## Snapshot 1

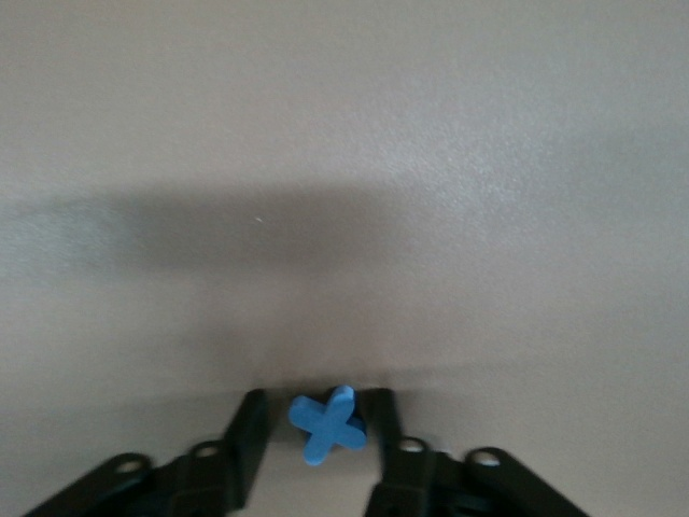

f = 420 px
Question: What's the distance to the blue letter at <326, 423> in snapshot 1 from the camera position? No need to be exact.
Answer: It's 150 mm away.

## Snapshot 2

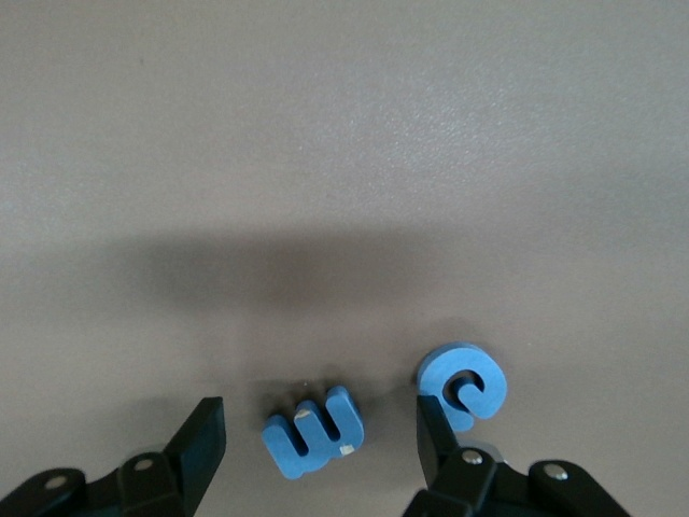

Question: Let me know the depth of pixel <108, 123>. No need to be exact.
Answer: Roughly 148 mm from the viewpoint.

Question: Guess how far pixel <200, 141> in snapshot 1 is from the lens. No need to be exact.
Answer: It's 143 mm away.

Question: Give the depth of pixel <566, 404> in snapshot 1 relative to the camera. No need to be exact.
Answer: Around 156 mm.

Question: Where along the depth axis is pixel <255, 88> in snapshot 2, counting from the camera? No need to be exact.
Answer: Depth: 146 mm.

